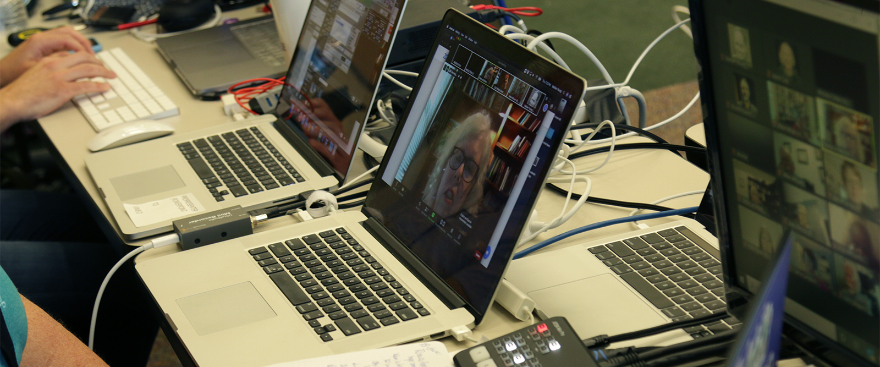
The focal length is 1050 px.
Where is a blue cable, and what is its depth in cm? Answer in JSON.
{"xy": [603, 224], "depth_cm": 122.6}
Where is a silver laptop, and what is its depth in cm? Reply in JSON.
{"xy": [226, 54], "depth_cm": 172.4}
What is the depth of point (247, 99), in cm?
158.5
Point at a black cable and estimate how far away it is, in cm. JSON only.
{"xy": [611, 202], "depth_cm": 128.5}
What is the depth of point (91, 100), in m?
1.60
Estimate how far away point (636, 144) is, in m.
1.41
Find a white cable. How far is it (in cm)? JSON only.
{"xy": [652, 127], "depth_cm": 145.9}
